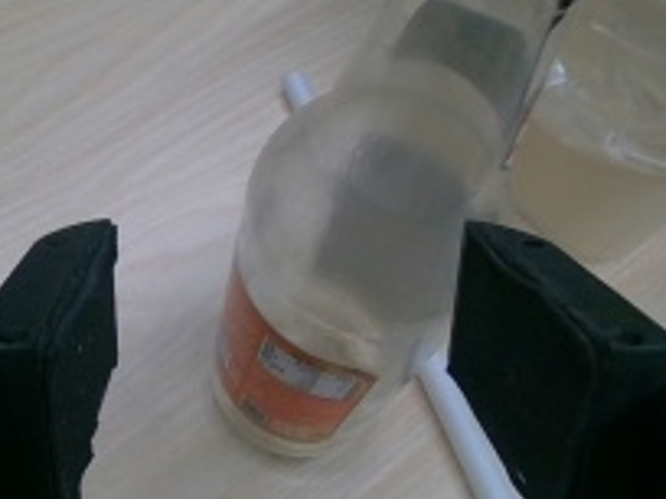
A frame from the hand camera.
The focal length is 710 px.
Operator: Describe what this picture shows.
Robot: A see-through bottle with an orange label is on a light wood-grain surface between two black gripper jaws, with a white stick-like object behind it and a clear container of pale beige contents at the upper right.
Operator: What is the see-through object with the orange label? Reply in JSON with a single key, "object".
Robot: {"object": "bottle"}
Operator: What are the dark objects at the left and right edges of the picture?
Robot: Gripper jaws
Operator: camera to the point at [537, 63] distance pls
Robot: 4.7in
